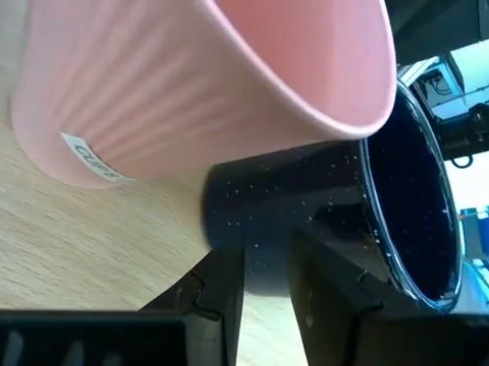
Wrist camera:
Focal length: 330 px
Relative to the gripper, where exactly is the black mug at <361, 191>: left/right, above/below, ahead/behind? -> Estimate: 35mm right, 16mm up and 6mm forward.
